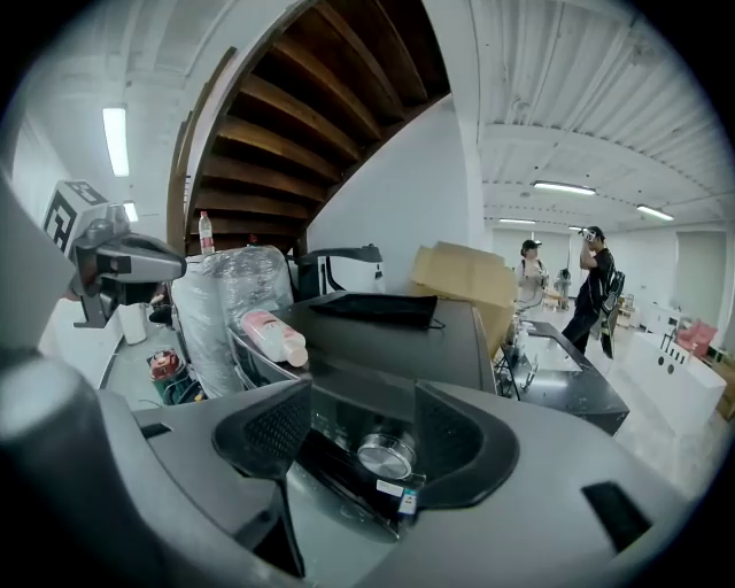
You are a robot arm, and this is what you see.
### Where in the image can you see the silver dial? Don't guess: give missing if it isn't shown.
x=388, y=454

